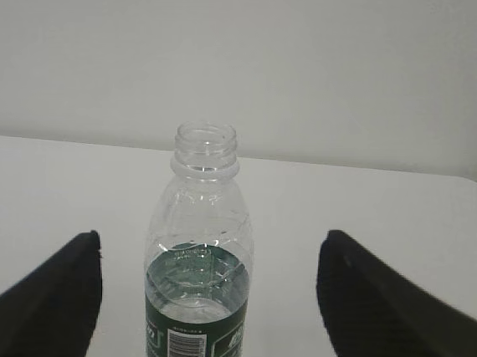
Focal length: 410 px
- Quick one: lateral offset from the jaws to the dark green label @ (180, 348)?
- 1.4 centimeters left
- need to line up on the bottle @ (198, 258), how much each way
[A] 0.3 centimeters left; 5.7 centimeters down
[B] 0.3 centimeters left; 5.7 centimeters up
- A
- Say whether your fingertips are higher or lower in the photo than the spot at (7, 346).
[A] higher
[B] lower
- A
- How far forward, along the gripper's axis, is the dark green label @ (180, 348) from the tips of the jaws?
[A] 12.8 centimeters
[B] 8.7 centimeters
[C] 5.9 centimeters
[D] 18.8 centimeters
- C
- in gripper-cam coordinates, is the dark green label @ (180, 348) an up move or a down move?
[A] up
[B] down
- B
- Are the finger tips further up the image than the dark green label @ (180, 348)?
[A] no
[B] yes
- B
